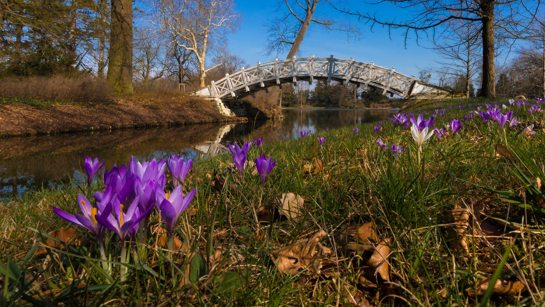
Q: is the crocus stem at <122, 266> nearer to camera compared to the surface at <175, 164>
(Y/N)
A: Y
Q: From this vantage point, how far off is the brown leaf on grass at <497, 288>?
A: Roughly 34.3 cm.
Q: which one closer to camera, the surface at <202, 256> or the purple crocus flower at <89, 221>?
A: It's the purple crocus flower at <89, 221>.
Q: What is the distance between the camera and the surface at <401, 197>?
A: Looks like 48.1 cm.
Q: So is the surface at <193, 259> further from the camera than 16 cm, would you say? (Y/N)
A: Y
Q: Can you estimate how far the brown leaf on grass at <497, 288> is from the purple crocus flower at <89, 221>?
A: ~42.4 cm
